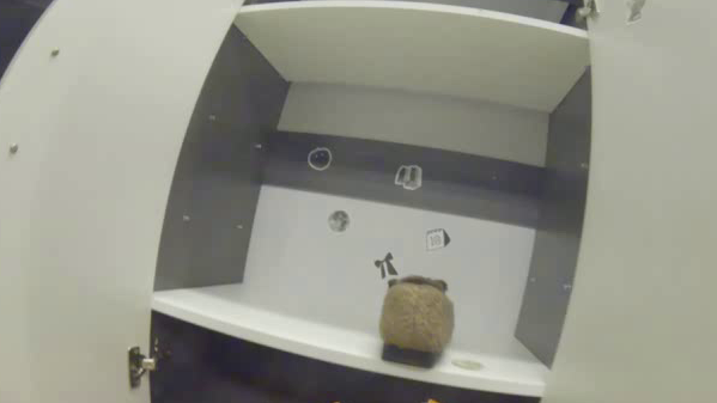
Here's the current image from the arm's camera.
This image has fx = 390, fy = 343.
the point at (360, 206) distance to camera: 26 in.
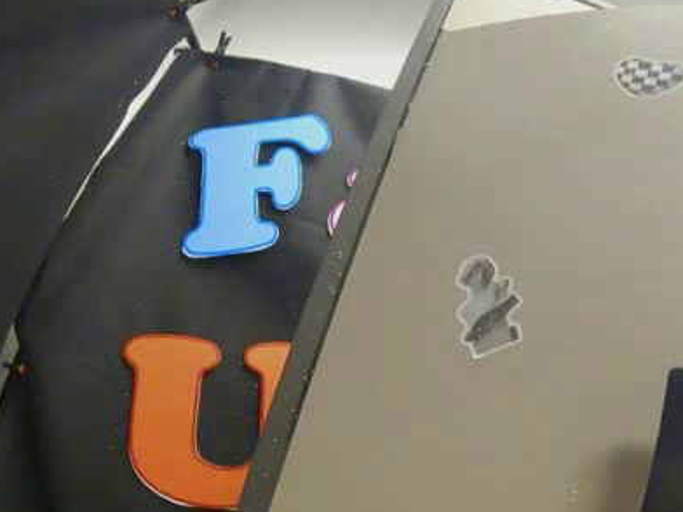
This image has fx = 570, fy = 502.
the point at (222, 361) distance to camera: 34 in.
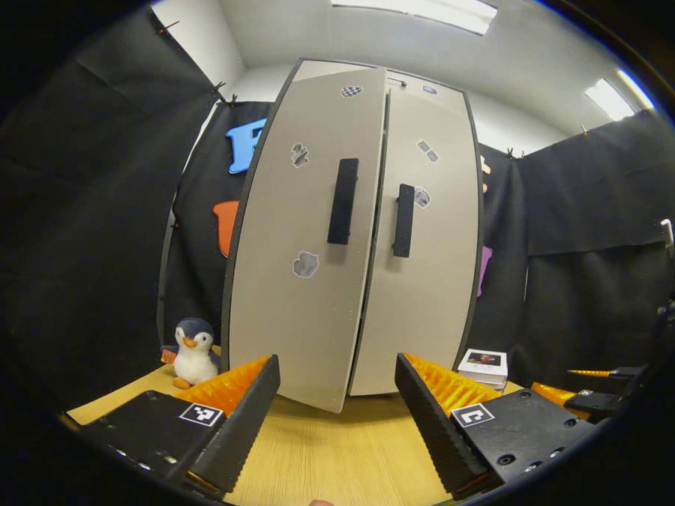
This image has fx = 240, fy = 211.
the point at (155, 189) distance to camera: 28 in.
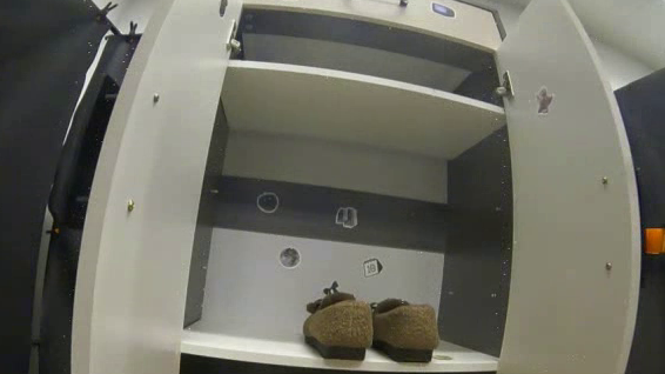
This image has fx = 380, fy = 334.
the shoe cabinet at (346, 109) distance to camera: 26 in.
